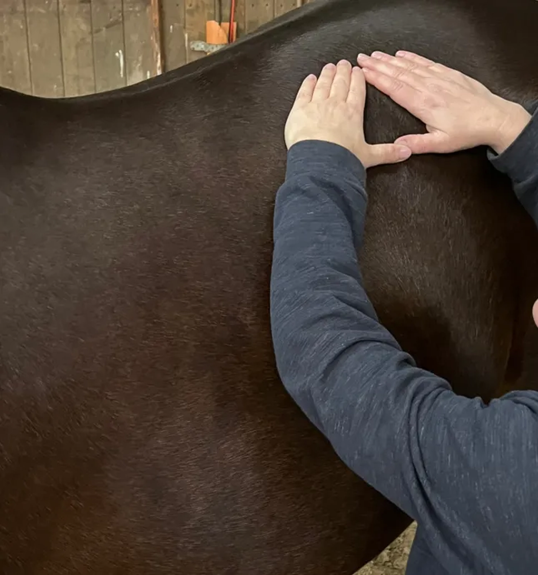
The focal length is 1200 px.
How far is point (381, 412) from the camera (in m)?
1.271
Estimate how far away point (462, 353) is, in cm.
156.8
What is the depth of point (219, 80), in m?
1.572
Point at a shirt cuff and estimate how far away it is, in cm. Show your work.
Position in the image: (323, 160)
Opposite edges: (287, 155), (363, 166)
Size in the image = sqrt((363 - 287)^2 + (166 - 155)^2) = 77 px
Physical size: about 9.3 cm
Depth = focal length * physical size / size in the image = 1200 * 9.3 / 77 = 144.9 cm
